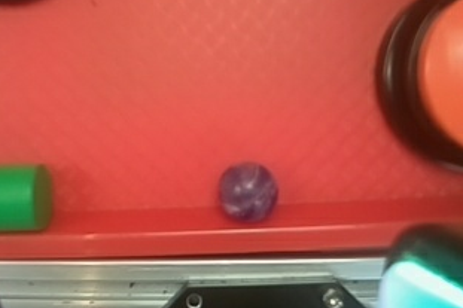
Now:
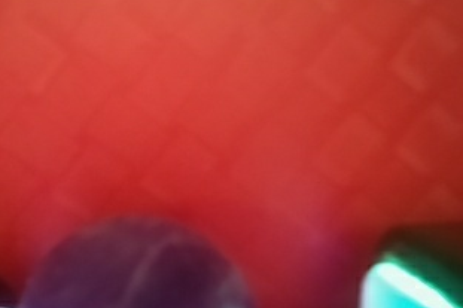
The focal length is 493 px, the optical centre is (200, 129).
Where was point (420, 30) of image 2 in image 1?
[346, 115]
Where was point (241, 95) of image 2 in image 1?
[290, 130]
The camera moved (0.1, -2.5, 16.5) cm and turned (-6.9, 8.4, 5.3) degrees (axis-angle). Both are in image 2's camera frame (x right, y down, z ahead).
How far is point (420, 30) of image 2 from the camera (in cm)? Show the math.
In image 1: (346, 115)
Lens distortion: small
Corrected for the turn = (346, 115) rotated by (6.9, -8.4, -5.3) degrees = (267, 47)
Parallax in x = 267 − 420 = -153 px
Pixels from centre = 267 − 200 = 67 px
Depth = (focal length × move right − pixels from centre × move ahead) / parallax = (493 × 0.1 − 67 × 16.5) / (-153) = (49.3 − 1105.5) / (-153) = -1056.2 / (-153) = 6.9 cm
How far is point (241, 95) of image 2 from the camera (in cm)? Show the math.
In image 1: (290, 130)
Lens distortion: small
Corrected for the turn = (290, 130) rotated by (6.9, -8.4, -5.3) degrees = (214, 66)
Parallax in y = 66 − 95 = -29 px
Pixels from centre = 66 − 129 = -63 px
Depth = (focal length × move down − pixels from centre × move ahead) / parallax = (493 × (-2.5) − (-63) × 16.5) / (-29) = (-1232.5 − (-1039.5)) / (-29) = -193 / (-29) = 6.7 cm
